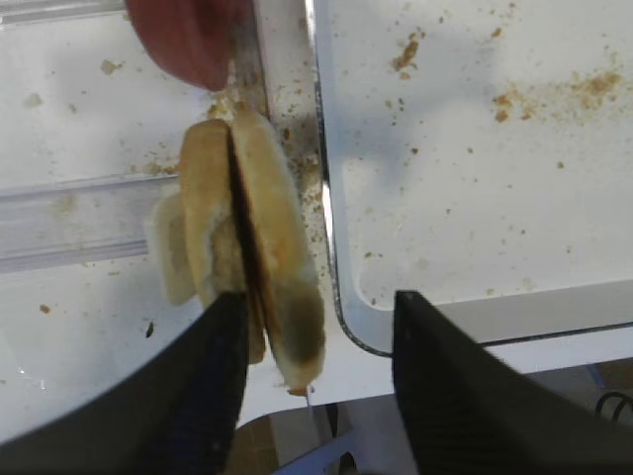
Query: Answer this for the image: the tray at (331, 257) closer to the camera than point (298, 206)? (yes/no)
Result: no
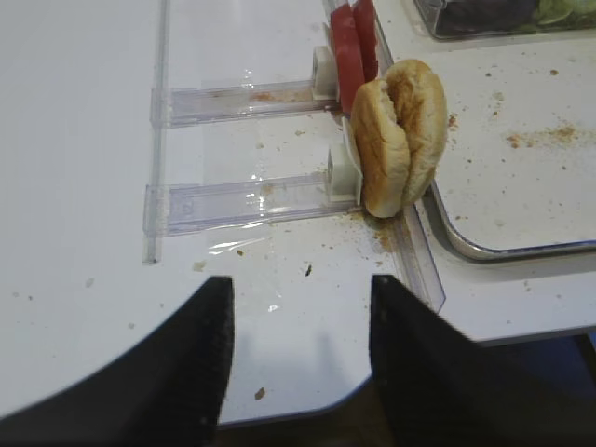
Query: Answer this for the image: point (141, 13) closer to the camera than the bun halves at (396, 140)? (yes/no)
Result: no
